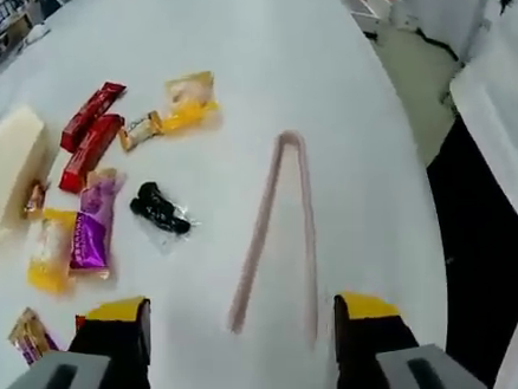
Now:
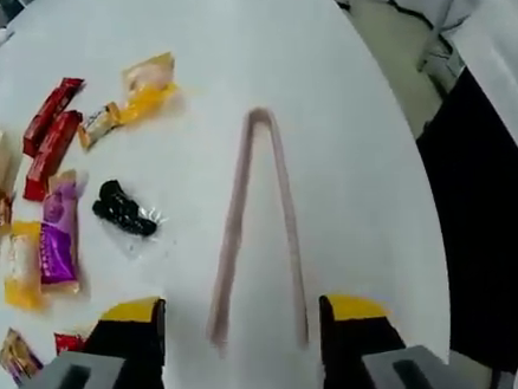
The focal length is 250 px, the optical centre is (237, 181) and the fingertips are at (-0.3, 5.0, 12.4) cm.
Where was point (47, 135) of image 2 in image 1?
[88, 133]
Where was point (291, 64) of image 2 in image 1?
[319, 93]
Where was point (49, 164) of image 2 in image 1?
[88, 160]
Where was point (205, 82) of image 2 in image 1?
[240, 101]
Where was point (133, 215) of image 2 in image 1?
[168, 215]
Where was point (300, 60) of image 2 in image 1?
[328, 90]
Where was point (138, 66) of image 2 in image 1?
[182, 81]
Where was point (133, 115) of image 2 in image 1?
[173, 125]
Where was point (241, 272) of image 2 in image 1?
[263, 272]
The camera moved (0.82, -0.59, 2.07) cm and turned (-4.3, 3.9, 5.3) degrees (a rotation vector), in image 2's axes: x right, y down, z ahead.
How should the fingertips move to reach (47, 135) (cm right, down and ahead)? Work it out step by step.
Same point in image 1: (88, 133)
Lens distortion: too large to triangulate
Depth by eye ~ 17.5 cm
Right of the camera ~ -17.2 cm
Down from the camera ~ -4.2 cm
Offset = (right, down, depth) - fingertips = (-17.2, -4.2, 17.5) - (-0.3, 5.0, 12.4) = (-16.9, -9.2, 5.1) cm
Between the fingers? no
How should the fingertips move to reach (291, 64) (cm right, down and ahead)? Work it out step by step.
Same point in image 1: (319, 93)
Lens distortion: too large to triangulate
Depth by eye ~ 19.8 cm
Right of the camera ~ 4.7 cm
Down from the camera ~ -10.3 cm
Offset = (right, down, depth) - fingertips = (4.7, -10.3, 19.8) - (-0.3, 5.0, 12.4) = (5.0, -15.3, 7.4) cm
Between the fingers? no
